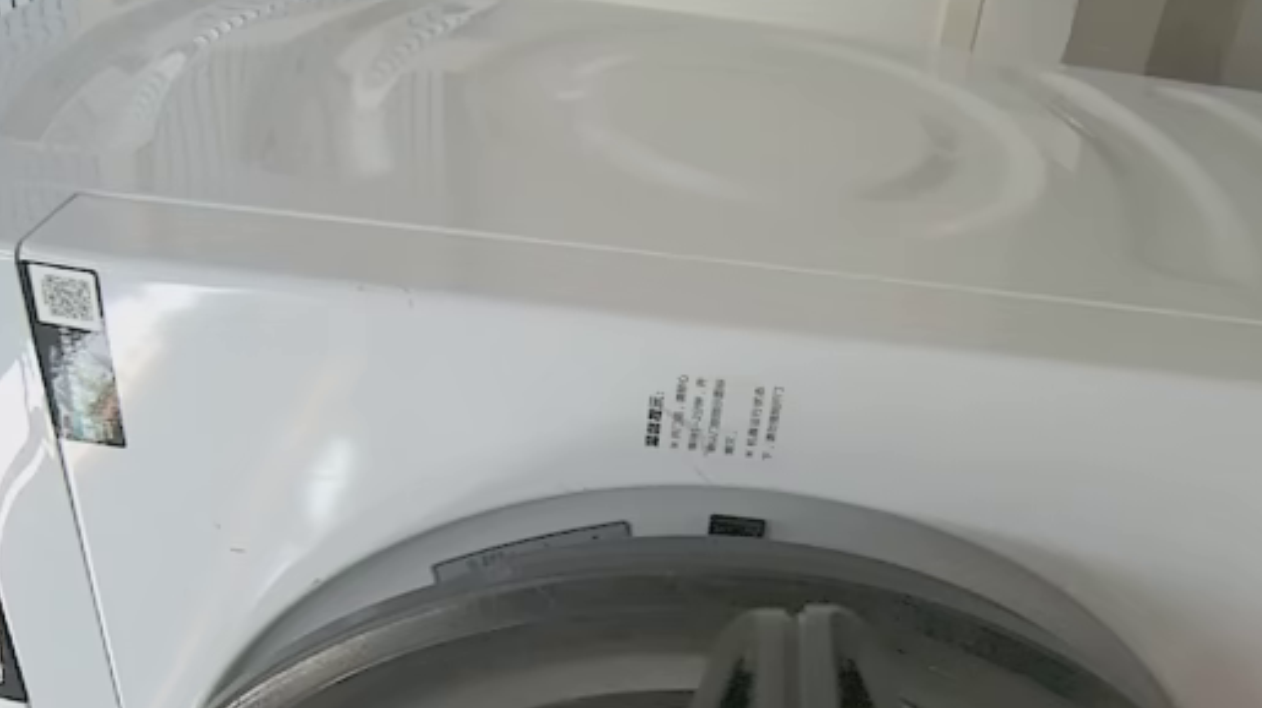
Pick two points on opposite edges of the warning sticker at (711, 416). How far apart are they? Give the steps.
Actual size ~ 4.5 cm
Edge pixels: (646, 411), (780, 422)
Size in pixels = sqrt((780 - 646)**2 + (422 - 411)**2) = 134 px
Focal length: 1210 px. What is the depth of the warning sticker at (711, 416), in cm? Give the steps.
Depth = focal length * actual size / size in pixels = 1210 * 4.5 / 134 = 40.6 cm
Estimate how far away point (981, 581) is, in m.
0.421
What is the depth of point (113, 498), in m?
0.442
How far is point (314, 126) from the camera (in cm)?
49.4
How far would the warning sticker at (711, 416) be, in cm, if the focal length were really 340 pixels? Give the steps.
Depth = focal length * actual size / size in pixels = 340 * 4.5 / 134 = 11.4 cm
